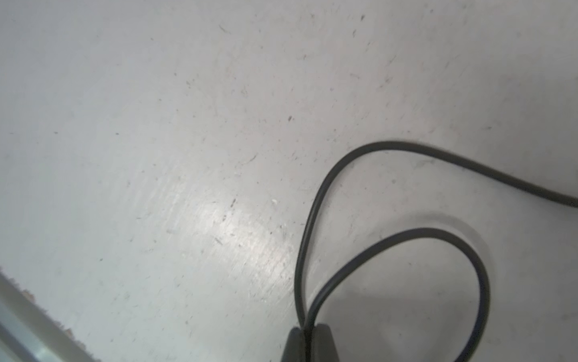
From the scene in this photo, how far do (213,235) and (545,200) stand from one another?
0.412 ft

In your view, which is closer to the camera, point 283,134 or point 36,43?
point 283,134

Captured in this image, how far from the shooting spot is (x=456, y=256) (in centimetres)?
9.5

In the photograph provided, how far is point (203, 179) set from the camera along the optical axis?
0.396ft

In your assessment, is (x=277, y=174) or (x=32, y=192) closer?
(x=277, y=174)

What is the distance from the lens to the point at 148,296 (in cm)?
12.1

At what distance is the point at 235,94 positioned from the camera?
120mm

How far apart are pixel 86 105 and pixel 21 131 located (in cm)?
4.0

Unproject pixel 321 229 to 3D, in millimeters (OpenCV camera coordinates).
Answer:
(14, 19, 108)

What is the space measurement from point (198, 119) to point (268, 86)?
35 millimetres

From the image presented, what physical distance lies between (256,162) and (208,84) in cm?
4.0

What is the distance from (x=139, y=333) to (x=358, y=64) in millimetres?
145

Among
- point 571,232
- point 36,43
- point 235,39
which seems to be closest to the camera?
point 571,232

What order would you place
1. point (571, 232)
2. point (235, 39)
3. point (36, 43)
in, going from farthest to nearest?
point (36, 43), point (235, 39), point (571, 232)

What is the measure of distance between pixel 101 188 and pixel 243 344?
0.312ft

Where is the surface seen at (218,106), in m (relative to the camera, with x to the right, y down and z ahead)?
(-0.031, -0.031, 0.121)

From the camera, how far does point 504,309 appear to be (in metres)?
0.090

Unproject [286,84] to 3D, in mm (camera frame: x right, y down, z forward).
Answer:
(0, -38, 114)

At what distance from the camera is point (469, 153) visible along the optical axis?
96 millimetres

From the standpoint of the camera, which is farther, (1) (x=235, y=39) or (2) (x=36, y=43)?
(2) (x=36, y=43)

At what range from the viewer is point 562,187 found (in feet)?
0.289

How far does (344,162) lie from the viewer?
0.341ft

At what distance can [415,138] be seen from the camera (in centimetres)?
10.1
